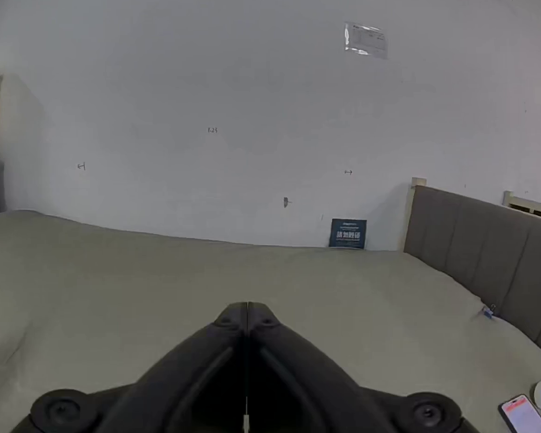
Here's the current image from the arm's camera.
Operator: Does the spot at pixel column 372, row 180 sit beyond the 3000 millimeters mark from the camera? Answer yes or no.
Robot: No
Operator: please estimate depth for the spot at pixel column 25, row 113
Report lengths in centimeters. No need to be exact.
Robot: 91 centimeters
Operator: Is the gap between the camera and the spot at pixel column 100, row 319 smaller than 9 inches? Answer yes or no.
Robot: No
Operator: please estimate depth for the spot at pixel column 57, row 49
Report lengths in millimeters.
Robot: 849 millimeters
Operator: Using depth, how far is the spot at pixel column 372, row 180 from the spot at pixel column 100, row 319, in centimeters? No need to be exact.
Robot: 115 centimeters
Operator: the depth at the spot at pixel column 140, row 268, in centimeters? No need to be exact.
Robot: 75 centimeters
